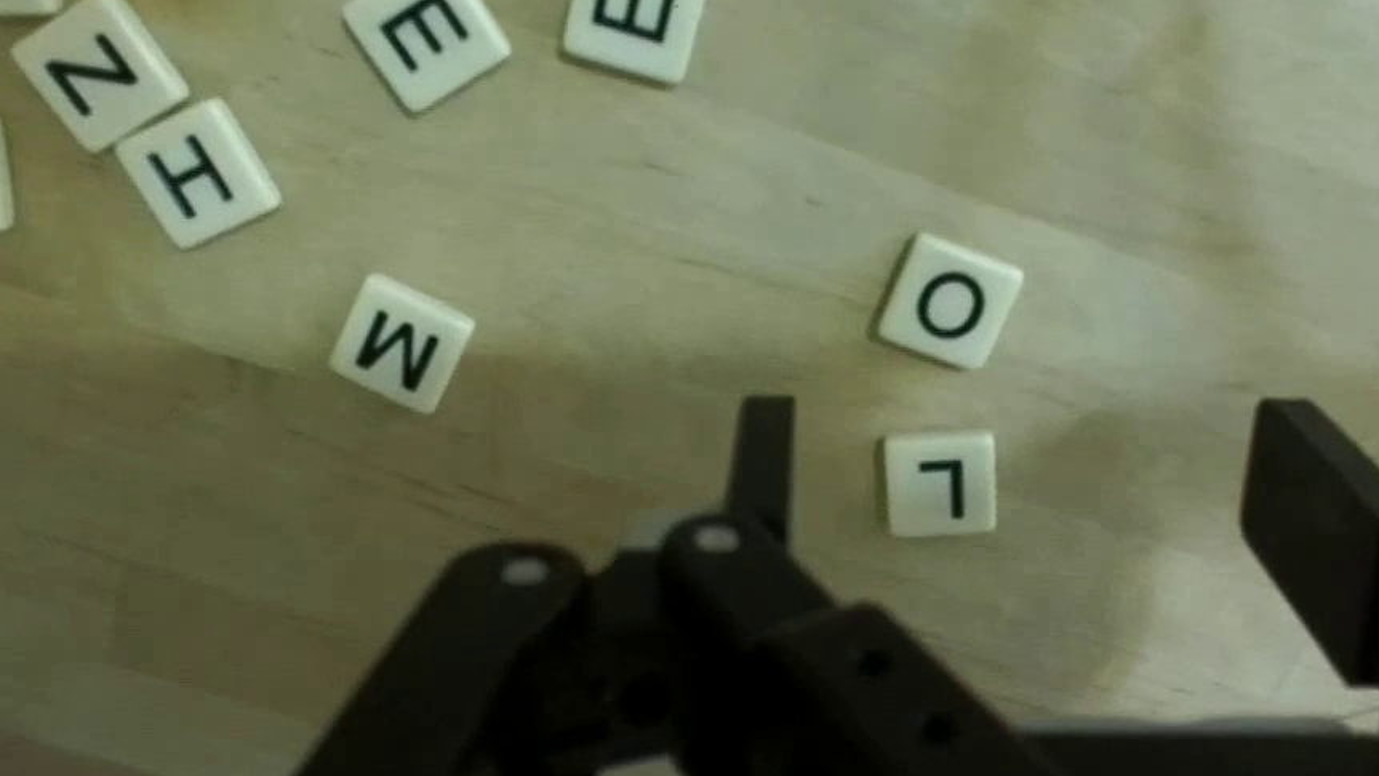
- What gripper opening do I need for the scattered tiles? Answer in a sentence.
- The physical width of the scattered tiles comes out to 2.0 centimetres.
